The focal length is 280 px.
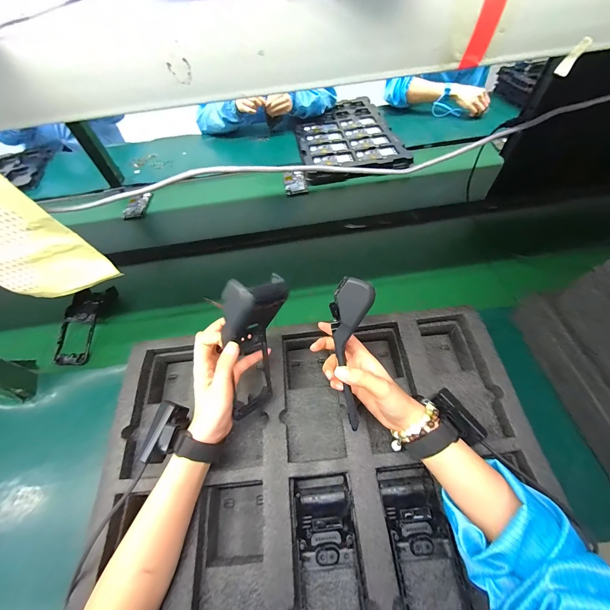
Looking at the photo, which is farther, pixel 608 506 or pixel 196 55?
pixel 608 506

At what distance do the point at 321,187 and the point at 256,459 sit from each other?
73.1cm

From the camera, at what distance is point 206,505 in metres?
0.38

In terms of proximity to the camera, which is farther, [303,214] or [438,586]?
[303,214]

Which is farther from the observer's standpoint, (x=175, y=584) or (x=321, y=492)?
(x=321, y=492)

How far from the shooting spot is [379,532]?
1.079ft

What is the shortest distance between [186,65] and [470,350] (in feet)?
1.66

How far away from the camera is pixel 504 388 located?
40.3 centimetres

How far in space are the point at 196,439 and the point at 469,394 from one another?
39.8 centimetres

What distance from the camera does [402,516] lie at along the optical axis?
0.36 metres

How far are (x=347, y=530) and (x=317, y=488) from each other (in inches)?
2.61

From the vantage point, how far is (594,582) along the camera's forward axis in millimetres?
254

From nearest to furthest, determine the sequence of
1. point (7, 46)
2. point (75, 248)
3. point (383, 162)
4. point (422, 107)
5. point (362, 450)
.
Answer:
point (7, 46), point (75, 248), point (362, 450), point (383, 162), point (422, 107)

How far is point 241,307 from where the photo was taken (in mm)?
300

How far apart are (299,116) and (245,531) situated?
3.986 feet

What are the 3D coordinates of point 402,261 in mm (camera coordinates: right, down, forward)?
(218, -98, 617)

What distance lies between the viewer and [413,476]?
40.9cm

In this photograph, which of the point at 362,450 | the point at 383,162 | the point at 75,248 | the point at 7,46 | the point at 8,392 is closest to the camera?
the point at 7,46

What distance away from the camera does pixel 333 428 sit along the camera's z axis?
416 millimetres

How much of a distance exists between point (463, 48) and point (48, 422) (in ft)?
2.56

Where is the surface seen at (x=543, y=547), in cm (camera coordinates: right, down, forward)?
(23.7, 24.1, 27.4)

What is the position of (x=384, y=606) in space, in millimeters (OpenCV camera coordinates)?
(86, 324, 297)

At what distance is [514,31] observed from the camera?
0.20 meters
